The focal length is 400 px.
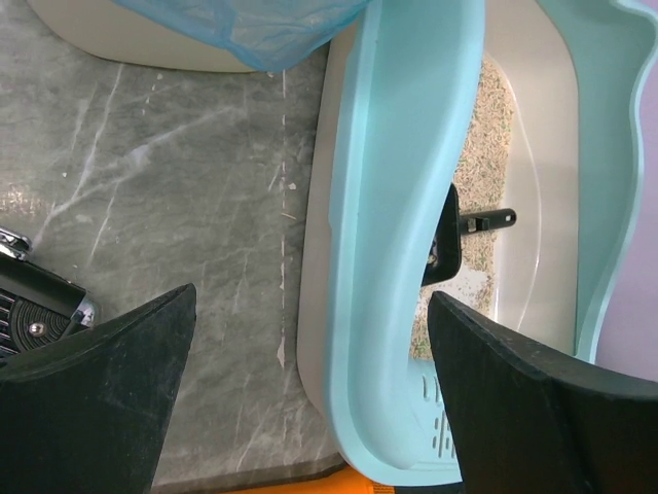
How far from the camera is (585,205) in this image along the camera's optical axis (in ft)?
1.450

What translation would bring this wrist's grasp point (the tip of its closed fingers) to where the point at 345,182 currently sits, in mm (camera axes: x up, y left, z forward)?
(60, -18, 107)

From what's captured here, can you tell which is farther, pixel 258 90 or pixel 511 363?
pixel 258 90

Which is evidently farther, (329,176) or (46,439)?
(329,176)

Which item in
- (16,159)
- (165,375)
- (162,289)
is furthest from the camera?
(162,289)

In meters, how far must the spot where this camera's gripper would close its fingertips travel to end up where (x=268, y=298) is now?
0.182

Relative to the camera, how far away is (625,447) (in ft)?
0.178

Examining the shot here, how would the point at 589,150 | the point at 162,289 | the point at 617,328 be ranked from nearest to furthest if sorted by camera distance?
the point at 162,289, the point at 589,150, the point at 617,328

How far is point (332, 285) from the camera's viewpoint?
0.819 ft

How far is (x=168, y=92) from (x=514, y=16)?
375 millimetres

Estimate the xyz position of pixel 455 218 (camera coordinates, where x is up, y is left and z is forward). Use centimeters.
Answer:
(3.2, -13.1, 41.2)

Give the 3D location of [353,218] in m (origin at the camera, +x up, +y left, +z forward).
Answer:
(0.020, -0.016, 0.257)

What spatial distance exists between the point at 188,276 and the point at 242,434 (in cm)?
12.9

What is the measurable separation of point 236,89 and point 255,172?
6.7 centimetres

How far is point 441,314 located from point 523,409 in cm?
5.5

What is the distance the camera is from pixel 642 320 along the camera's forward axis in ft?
2.137

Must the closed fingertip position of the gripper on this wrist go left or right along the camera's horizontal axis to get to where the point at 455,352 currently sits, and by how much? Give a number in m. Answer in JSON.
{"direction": "right", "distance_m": 0.043}

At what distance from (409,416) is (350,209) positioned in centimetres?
13.4

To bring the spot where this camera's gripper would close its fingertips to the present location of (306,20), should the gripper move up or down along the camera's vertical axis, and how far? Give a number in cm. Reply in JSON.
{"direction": "up", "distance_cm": 13.1}

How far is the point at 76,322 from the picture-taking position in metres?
0.200

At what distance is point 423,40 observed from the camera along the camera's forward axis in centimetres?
25.0

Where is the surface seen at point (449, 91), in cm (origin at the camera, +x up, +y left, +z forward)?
(9.1, -7.0, 23.1)

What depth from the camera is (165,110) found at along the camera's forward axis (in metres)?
0.285

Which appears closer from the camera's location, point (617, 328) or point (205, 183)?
point (205, 183)

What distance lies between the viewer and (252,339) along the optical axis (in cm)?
31.6

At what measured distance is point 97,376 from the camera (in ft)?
0.282

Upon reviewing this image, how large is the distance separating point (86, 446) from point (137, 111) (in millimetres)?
249
